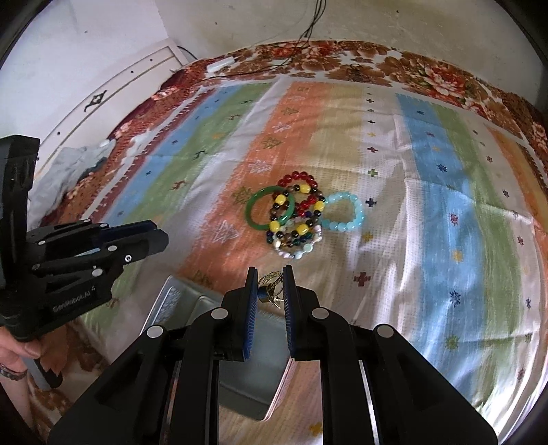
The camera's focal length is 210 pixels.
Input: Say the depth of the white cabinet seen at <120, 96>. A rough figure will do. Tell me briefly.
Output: Approximately 26 inches.
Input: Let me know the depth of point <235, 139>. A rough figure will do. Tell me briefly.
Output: 16 inches or so.
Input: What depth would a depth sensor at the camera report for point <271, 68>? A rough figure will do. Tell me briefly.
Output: It's 26 inches away.
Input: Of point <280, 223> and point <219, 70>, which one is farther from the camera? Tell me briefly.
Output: Point <219, 70> is farther.
